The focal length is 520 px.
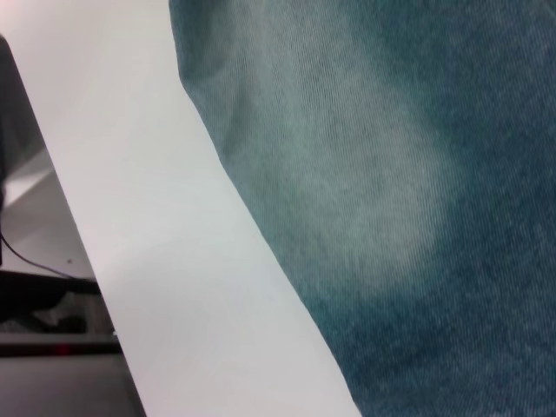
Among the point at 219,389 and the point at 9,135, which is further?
the point at 9,135

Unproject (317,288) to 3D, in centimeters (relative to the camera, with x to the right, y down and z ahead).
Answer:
(1.4, 3.3, 22.1)

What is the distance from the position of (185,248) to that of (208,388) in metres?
0.072

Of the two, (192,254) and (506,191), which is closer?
(506,191)

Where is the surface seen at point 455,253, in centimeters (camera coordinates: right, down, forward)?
(6.4, 1.6, 19.8)

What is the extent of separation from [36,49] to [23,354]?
0.325 m

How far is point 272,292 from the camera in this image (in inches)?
9.95

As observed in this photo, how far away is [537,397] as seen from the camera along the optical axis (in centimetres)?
18.2

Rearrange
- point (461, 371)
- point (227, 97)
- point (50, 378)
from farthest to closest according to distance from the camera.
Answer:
point (50, 378)
point (227, 97)
point (461, 371)

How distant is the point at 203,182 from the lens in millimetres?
285

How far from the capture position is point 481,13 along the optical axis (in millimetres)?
201

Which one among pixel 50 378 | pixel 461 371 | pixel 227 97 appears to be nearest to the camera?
pixel 461 371

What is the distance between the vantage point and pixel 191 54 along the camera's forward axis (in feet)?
0.944

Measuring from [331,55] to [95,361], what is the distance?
519 mm

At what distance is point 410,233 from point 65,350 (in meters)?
0.515

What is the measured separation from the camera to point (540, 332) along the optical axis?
0.185 metres

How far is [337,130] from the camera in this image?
0.229 m

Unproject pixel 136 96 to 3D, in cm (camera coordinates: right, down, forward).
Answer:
(-8.9, -6.9, 32.2)

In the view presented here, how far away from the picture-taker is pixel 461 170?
0.203 metres

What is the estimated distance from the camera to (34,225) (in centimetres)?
74.3

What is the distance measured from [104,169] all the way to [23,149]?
1.406ft

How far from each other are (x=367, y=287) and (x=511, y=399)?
0.063 metres

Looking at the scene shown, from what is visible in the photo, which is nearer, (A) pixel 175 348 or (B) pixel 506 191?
(B) pixel 506 191
